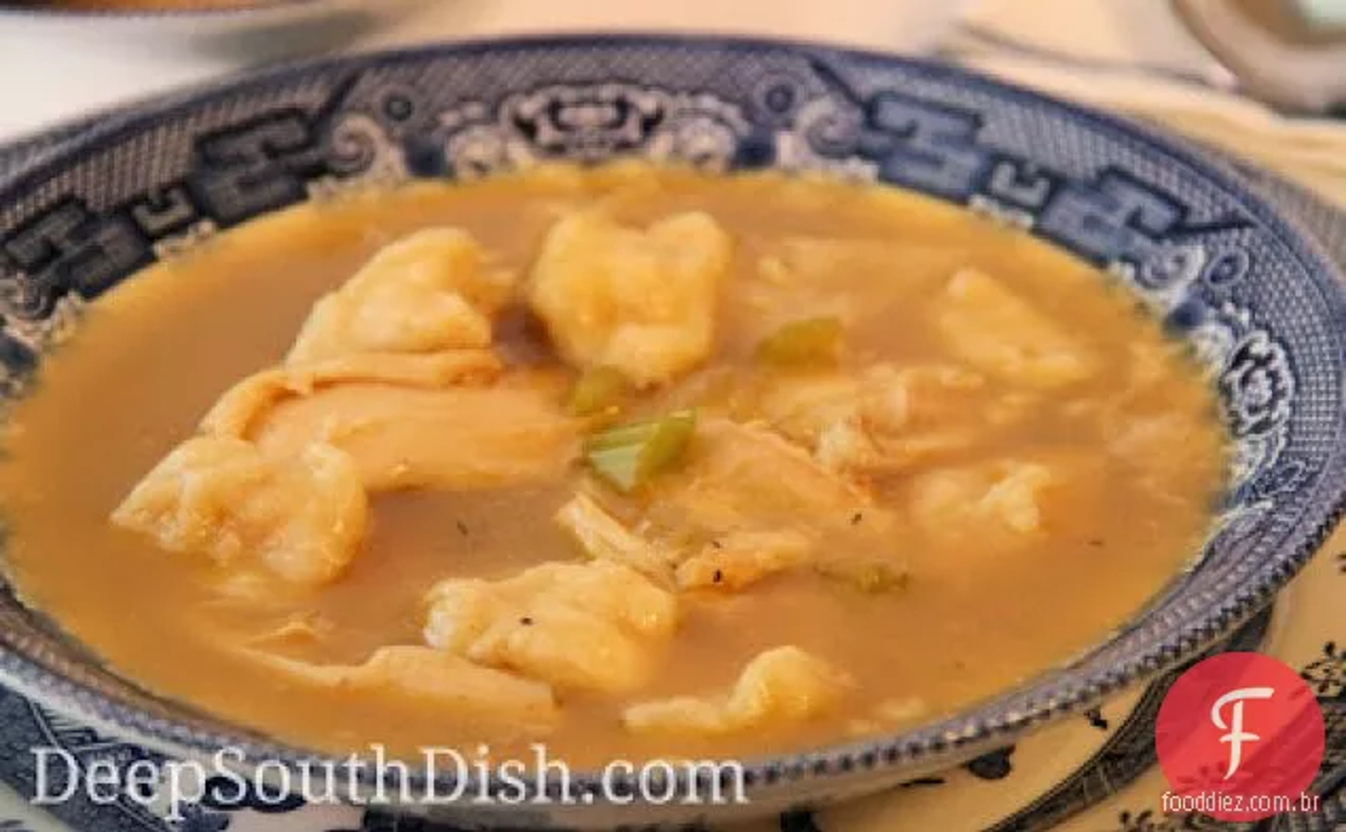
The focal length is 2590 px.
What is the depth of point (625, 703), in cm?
36.4
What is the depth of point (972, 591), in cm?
39.0
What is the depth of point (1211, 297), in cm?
46.1
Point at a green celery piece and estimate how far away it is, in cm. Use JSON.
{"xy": [640, 449], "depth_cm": 40.9}
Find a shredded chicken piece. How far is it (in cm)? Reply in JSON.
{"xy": [731, 513], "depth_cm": 40.2}
